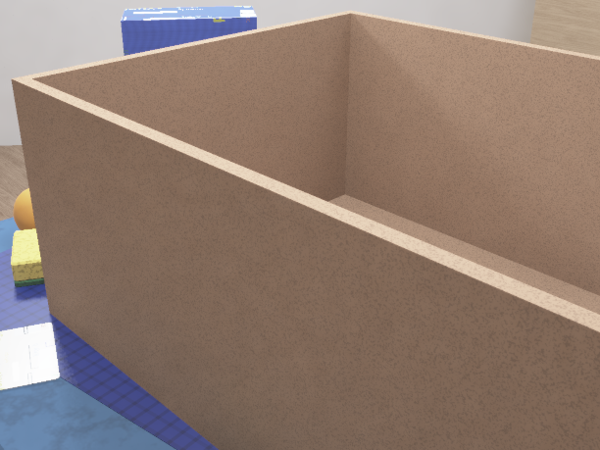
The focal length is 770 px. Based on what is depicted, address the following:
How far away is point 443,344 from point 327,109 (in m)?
0.55

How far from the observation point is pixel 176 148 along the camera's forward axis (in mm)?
468

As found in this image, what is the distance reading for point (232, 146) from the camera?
2.572ft

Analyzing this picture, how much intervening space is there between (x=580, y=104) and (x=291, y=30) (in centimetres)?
29.2

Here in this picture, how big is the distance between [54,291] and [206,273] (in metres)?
0.25

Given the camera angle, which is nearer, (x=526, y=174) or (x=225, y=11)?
(x=526, y=174)

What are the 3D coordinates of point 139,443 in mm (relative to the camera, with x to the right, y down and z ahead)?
(-116, 158, 553)

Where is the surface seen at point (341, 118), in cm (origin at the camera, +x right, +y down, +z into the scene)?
(4.8, -12.3, 89.0)

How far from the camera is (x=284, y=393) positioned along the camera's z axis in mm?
463

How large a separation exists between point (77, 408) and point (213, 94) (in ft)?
1.05

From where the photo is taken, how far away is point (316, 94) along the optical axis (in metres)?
0.85

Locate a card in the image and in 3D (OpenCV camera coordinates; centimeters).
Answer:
(22, 357), at (-23.3, 11.1, 64.2)

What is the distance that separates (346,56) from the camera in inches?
33.93

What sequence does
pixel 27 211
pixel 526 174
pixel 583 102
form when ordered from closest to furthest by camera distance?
pixel 583 102 → pixel 526 174 → pixel 27 211

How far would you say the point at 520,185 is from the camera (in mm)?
758

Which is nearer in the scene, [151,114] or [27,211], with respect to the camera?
[151,114]

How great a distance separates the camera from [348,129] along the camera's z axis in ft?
2.96

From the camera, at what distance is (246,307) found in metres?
0.46
